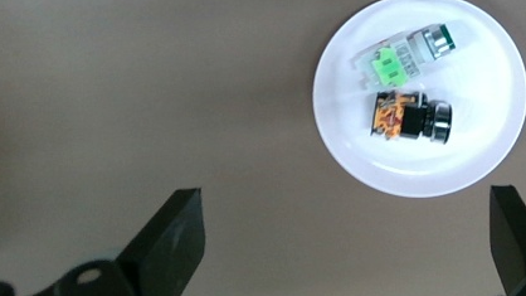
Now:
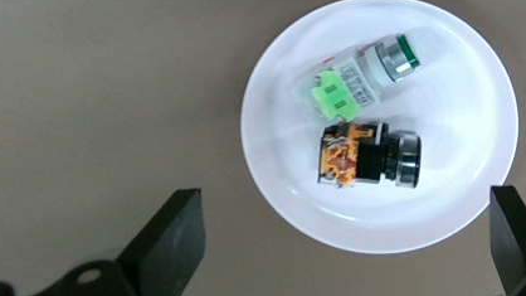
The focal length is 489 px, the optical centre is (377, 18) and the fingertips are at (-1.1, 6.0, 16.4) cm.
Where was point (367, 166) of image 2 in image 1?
[410, 124]
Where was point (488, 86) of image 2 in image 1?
[506, 68]
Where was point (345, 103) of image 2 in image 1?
[397, 74]
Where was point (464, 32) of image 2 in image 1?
[490, 25]
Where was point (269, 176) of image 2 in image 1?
[332, 132]
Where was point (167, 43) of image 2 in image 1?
[258, 23]
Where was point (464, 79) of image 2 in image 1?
[488, 62]
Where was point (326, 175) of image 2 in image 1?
[377, 130]
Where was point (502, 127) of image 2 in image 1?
[515, 101]
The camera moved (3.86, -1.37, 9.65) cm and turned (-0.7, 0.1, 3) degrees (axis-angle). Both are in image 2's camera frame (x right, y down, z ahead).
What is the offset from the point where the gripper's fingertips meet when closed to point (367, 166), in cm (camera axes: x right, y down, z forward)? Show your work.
Same point in image 1: (410, 124)
Lens distortion: small
With the camera's turn undone = (410, 124) rotated by (0.7, -0.1, -3) degrees = (414, 116)
Shift in y = 116 - 166 = -50 px
Pixels from centre = 116 - 18 = 98 px
Depth = (focal length · move down - pixels from centre · move ahead) / shift = (489 · (-1.37) - 98 · 9.65) / (-50) = (-669.93 - 945.7) / (-50) = -1615.63 / (-50) = 32.3 cm
Right of the camera = (x - centre x) · depth / focal length = (367 - 377) · 32.3 / 489 = -0.7 cm
Down from the camera = (y - centre y) · depth / focal length = (166 - 18) · 32.3 / 489 = 9.8 cm
Offset = (right, down, depth) - fingertips = (-0.7, 9.8, 32.3) - (-1.1, 6.0, 16.4) = (0.4, 3.8, 15.9) cm
Between the fingers? no
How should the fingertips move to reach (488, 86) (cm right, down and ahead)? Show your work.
Same point in image 1: (506, 68)
Lens distortion: small
With the camera's turn undone = (506, 68) rotated by (0.7, -0.1, -3) degrees = (507, 55)
Shift in y = 55 - 86 = -31 px
Pixels from centre = 55 - 18 = 37 px
Depth = (focal length · move down - pixels from centre · move ahead) / shift = (489 · (-1.37) - 37 · 9.65) / (-31) = (-669.93 - 357.05) / (-31) = -1026.98 / (-31) = 33.1 cm
Right of the camera = (x - centre x) · depth / focal length = (488 - 377) · 33.1 / 489 = 7.5 cm
Down from the camera = (y - centre y) · depth / focal length = (86 - 18) · 33.1 / 489 = 4.6 cm
Offset = (right, down, depth) - fingertips = (7.5, 4.6, 33.1) - (-1.1, 6.0, 16.4) = (8.6, -1.4, 16.7) cm
Between the fingers? no
